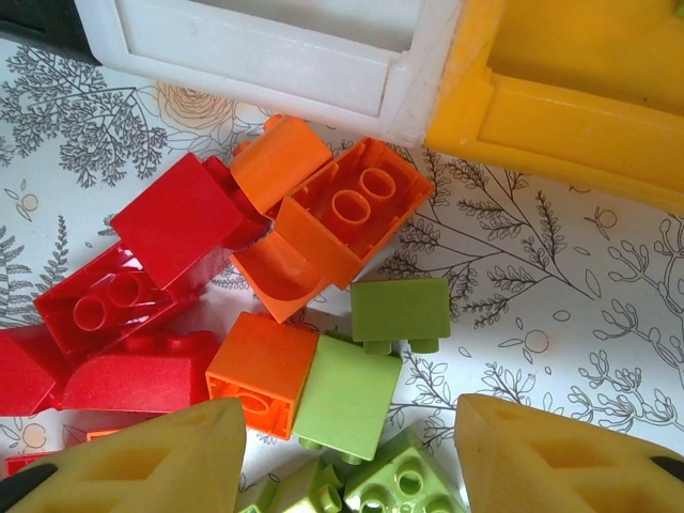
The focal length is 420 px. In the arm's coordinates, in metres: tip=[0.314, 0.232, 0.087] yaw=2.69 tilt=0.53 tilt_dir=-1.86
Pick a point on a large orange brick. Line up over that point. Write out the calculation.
Large orange brick: pixel (347, 208)
Going straight down, the gripper lands at: (363, 369)
Error right in the image ≈ -0.003 m
Error up in the image ≈ 0.055 m
Image right, in the arm's axes = (cos(yaw), sin(yaw)) = (cos(2.69), sin(2.69)) = (-0.900, 0.436)
Image up, in the arm's axes = (-sin(yaw), cos(yaw)) = (-0.436, -0.900)
Move = error right × image right + error up × image up = -0.003 × (-0.900, 0.436) + 0.055 × (-0.436, -0.900) = (-0.021, -0.051) m
New position = tip + move = (0.314, 0.232) + (-0.021, -0.051) = (0.293, 0.181) m
Distance to move = √((-0.021)² + (-0.051)²) = 0.055 m
Lined up already (within 0.02 m)? 0.055 ≥ 0.02, so no
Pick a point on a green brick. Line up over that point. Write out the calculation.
Green brick: pixel (347, 395)
Going straight down, the gripper lands at: (363, 369)
Error right in the image ≈ -0.006 m
Error up in the image ≈ -0.010 m
Image right, in the arm's axes = (cos(yaw), sin(yaw)) = (cos(2.69), sin(2.69)) = (-0.900, 0.436)
Image up, in the arm's axes = (-sin(yaw), cos(yaw)) = (-0.436, -0.900)
Move = error right × image right + error up × image up = -0.006 × (-0.900, 0.436) + (-0.010) × (-0.436, -0.900) = (0.010, 0.006) m
New position = tip + move = (0.314, 0.232) + (0.010, 0.006) = (0.324, 0.238) m
Distance to move = √(0.010² + 0.006²) = 0.012 m
Lined up already (within 0.02 m)? 0.012 < 0.02, so yes
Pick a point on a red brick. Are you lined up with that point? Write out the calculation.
Red brick: pixel (108, 304)
Going straight down, the gripper lands at: (363, 369)
Error right in the image ≈ -0.093 m
Error up in the image ≈ 0.025 m
Image right, in the arm's axes = (cos(yaw), sin(yaw)) = (cos(2.69), sin(2.69)) = (-0.900, 0.436)
Image up, in the arm's axes = (-sin(yaw), cos(yaw)) = (-0.436, -0.900)
Move = error right × image right + error up × image up = -0.093 × (-0.900, 0.436) + 0.025 × (-0.436, -0.900) = (0.073, -0.063) m
New position = tip + move = (0.314, 0.232) + (0.073, -0.063) = (0.387, 0.169) m
Distance to move = √(0.073² + (-0.063)²) = 0.096 m
Lined up (within 0.02 m)? 0.096 ≥ 0.02, so no
